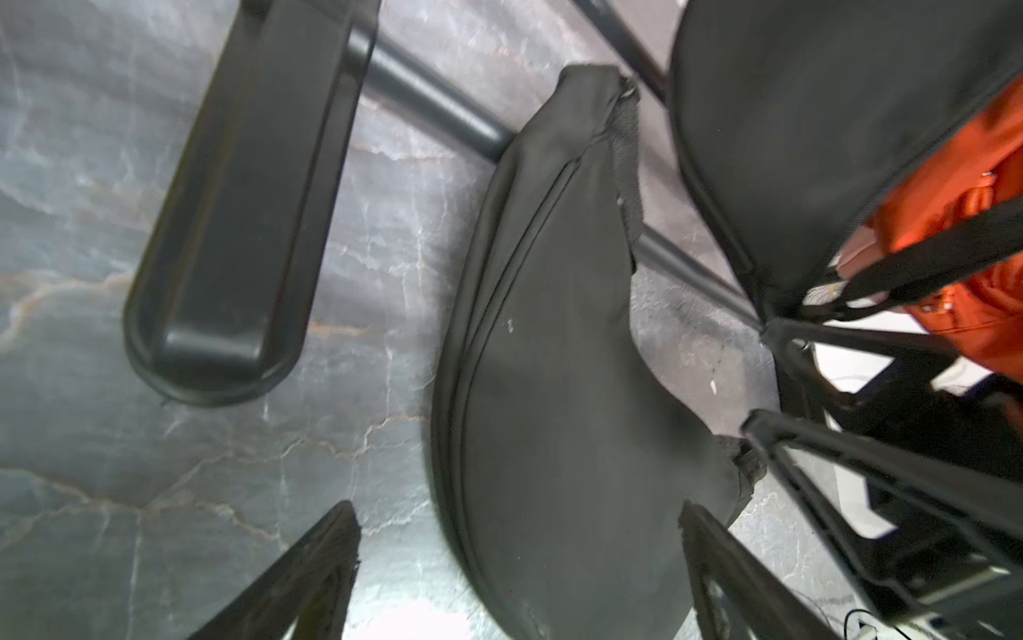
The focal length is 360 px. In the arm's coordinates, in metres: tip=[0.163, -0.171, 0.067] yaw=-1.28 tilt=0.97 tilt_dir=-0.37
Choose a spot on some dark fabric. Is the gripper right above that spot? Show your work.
Dark fabric: pixel (573, 456)
Spot straight below the gripper: (422, 485)
Gap right in the picture ≈ 0.066 m
Gap up in the picture ≈ 0.006 m
Picture right, in the arm's axes = (cos(yaw), sin(yaw)) = (cos(-1.28), sin(-1.28)) = (0.287, -0.958)
Picture up, in the arm's axes = (-sin(yaw), cos(yaw)) = (0.958, 0.287)
Move = gap right × picture right + gap up × picture up = 0.066 × (0.287, -0.958) + 0.006 × (0.958, 0.287) = (0.025, -0.062) m
Goal = tip + move = (0.163, -0.171) + (0.025, -0.062) = (0.188, -0.233) m
Length of the move = √(0.025² + (-0.062)²) = 0.067 m
Lined up (within 0.02 m)? 0.067 ≥ 0.02, so no
